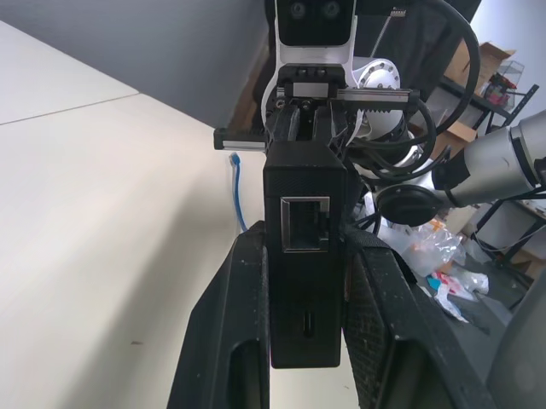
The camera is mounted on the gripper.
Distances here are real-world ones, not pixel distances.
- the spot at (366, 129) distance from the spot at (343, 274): 27 centimeters
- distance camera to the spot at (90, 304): 23 centimeters
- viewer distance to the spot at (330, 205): 8 centimeters
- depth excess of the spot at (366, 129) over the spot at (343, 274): 25 centimeters
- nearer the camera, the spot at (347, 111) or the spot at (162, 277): the spot at (347, 111)
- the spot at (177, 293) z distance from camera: 27 centimeters
